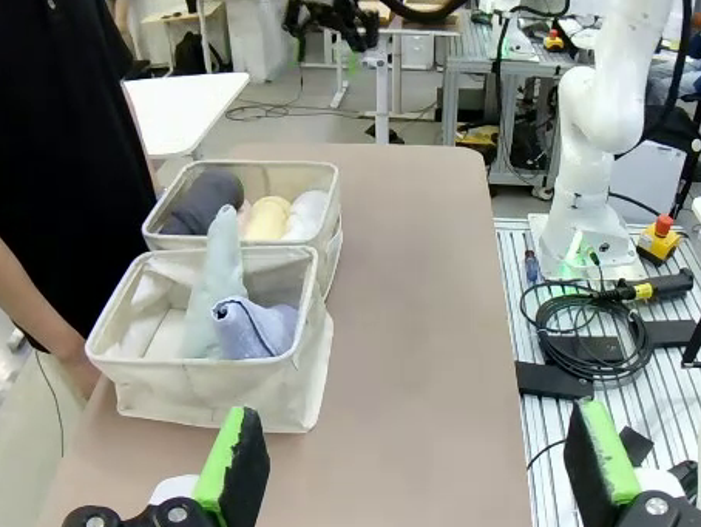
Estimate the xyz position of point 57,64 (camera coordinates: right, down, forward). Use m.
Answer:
(-0.421, -0.280, 0.689)

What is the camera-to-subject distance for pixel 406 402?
71.5cm

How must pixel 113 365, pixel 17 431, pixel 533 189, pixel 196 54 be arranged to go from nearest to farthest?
pixel 113 365 < pixel 17 431 < pixel 533 189 < pixel 196 54

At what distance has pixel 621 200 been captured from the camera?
2.392m

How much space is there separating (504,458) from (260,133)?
3128mm

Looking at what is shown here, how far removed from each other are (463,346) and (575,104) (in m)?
0.500

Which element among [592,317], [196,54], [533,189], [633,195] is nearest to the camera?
[592,317]

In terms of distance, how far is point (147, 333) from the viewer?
2.645 feet

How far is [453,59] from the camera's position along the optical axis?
226.2 cm

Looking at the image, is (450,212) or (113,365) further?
(450,212)

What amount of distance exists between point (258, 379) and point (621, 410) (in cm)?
60.5

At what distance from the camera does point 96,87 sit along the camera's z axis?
766 millimetres

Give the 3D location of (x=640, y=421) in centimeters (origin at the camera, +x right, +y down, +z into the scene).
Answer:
(47.4, 26.2, 81.4)

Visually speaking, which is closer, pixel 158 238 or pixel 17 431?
pixel 158 238

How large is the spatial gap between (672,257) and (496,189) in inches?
70.69

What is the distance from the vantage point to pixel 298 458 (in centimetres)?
65.5

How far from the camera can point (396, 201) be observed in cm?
108.7

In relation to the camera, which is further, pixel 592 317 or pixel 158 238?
pixel 592 317

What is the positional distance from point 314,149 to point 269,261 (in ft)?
1.850

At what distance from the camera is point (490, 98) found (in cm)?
303.6

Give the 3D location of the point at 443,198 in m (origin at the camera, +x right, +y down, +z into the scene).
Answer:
(0.183, -0.128, 1.088)

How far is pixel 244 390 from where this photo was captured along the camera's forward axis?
0.636m

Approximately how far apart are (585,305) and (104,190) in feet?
2.961
